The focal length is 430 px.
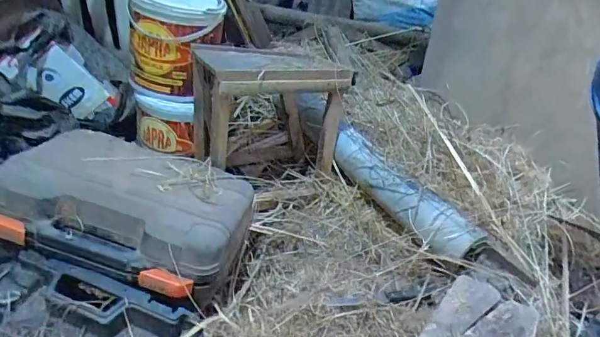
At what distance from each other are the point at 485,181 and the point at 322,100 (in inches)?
15.15

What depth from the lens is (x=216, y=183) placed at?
0.674m

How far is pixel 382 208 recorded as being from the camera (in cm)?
82.1

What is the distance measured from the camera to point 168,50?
81.9cm

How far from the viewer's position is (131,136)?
100.9cm

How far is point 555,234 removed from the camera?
2.574ft

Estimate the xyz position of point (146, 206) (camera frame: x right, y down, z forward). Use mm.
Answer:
(-207, 51, 583)

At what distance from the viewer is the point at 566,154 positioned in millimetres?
811

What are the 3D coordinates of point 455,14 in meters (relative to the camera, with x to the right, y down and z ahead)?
(0.348, -0.344, 0.968)

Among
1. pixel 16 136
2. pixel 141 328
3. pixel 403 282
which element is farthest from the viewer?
pixel 16 136

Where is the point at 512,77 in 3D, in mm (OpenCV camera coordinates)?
(466, -201, 949)

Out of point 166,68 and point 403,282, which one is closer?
point 403,282

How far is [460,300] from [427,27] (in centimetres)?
137.5

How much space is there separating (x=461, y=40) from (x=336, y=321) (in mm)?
724

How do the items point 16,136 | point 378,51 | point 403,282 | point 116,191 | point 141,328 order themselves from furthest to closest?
point 378,51, point 16,136, point 403,282, point 116,191, point 141,328

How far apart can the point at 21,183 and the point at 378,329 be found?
1.720 feet

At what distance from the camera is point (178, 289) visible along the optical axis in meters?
0.548

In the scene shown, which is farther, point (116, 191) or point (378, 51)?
point (378, 51)

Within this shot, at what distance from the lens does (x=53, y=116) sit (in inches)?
31.18

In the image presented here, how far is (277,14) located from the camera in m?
1.953

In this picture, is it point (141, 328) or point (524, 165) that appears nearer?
point (141, 328)

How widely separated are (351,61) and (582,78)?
0.660m

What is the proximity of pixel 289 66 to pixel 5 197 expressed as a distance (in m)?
0.523
